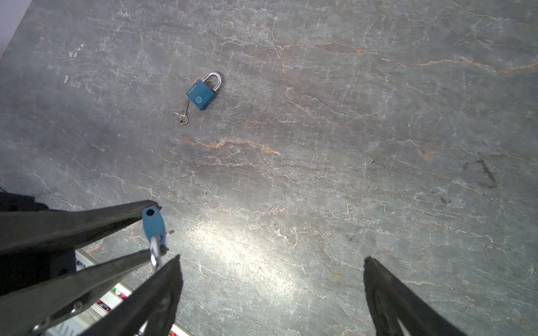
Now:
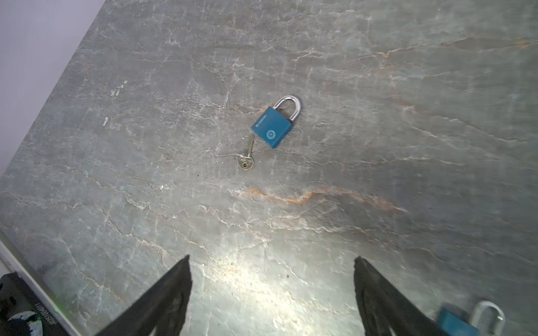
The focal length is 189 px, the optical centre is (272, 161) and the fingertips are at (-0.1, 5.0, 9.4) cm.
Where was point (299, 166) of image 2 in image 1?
[218, 123]
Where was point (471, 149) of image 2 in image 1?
[320, 117]
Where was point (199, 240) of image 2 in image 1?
[148, 172]
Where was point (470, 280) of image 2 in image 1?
[305, 191]
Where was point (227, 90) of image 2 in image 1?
[170, 63]
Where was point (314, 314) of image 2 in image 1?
[220, 214]
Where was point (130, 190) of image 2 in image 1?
[92, 137]
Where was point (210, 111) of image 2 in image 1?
[156, 78]
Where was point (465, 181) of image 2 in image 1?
[313, 136]
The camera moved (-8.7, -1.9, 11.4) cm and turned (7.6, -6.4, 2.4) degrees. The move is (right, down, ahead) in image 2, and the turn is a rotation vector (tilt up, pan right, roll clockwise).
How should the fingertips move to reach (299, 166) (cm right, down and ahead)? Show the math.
In image 1: (218, 123)
Lens distortion: small
With the camera's turn undone = (218, 123) rotated by (-7.6, 6.4, -2.4) degrees = (240, 151)
Parallax in x = 240 − 299 = -59 px
Pixels from centre = 240 − 272 = -32 px
Depth = (focal length × move right − pixels from centre × move ahead) / parallax = (189 × (-8.7) − (-32) × 11.4) / (-59) = (-1644.3 − (-364.8)) / (-59) = -1279.5 / (-59) = 21.7 cm
Right of the camera = (x − centre x) × depth / focal length = (299 − 272) × 21.7 / 189 = 3.1 cm
Down from the camera = (y − centre y) × depth / focal length = (166 − 161) × 21.7 / 189 = 0.6 cm
From the fingertips = (right, down, depth) − fingertips = (3.1, 0.6, 21.7) − (-0.1, 5.0, 9.4) = (3.2, -4.4, 12.3) cm
Between the fingers? no
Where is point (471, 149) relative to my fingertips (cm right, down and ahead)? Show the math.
In image 1: (320, 117)
Lens distortion: small
With the camera's turn undone = (320, 117) rotated by (-7.6, 6.4, -2.4) degrees = (340, 139)
Parallax in x = 340 − 471 = -131 px
Pixels from centre = 340 − 272 = 68 px
Depth = (focal length × move right − pixels from centre × move ahead) / parallax = (189 × (-8.7) − 68 × 11.4) / (-131) = (-1644.3 − 775.2) / (-131) = -2419.5 / (-131) = 18.5 cm
Right of the camera = (x − centre x) × depth / focal length = (471 − 272) × 18.5 / 189 = 19.5 cm
Down from the camera = (y − centre y) × depth / focal length = (149 − 161) × 18.5 / 189 = -1.2 cm
From the fingertips = (right, down, depth) − fingertips = (19.5, -1.2, 18.5) − (-0.1, 5.0, 9.4) = (19.6, -6.2, 9.1) cm
Between the fingers? no
